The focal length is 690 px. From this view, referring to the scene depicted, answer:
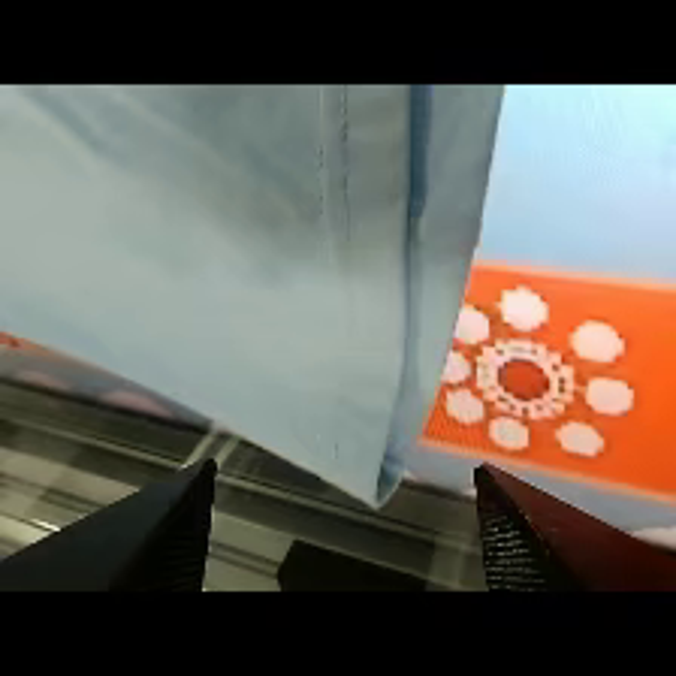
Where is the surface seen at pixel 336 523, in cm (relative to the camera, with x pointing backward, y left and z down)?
(-31.2, -1.8, 6.7)

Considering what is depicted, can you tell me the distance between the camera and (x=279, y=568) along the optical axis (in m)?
0.322

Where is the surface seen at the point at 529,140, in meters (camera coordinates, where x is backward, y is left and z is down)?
(-0.175, -0.059, -0.060)

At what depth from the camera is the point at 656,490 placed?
8.98 inches

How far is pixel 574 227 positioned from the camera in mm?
184

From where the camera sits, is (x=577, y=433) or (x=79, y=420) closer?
(x=577, y=433)

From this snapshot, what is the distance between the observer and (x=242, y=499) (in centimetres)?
33.7

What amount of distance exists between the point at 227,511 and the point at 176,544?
204 mm

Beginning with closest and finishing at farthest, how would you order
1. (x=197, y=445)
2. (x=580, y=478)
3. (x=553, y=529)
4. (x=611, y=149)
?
1. (x=553, y=529)
2. (x=611, y=149)
3. (x=580, y=478)
4. (x=197, y=445)

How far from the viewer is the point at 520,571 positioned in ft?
0.446

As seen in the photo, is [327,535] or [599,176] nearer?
[599,176]

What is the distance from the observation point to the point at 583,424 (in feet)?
0.734

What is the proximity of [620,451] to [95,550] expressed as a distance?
0.584 feet

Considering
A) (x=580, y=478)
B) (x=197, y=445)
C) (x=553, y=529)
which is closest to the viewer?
(x=553, y=529)

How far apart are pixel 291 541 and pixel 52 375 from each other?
0.470 ft

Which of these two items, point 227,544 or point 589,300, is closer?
point 589,300

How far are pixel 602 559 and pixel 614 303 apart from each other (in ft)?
0.345

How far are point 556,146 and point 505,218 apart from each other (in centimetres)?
2.4

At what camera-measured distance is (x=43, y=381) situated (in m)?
0.352

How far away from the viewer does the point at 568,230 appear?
18.5 centimetres

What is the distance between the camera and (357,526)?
308 mm

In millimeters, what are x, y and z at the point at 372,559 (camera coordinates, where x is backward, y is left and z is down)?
(-301, -33, 80)
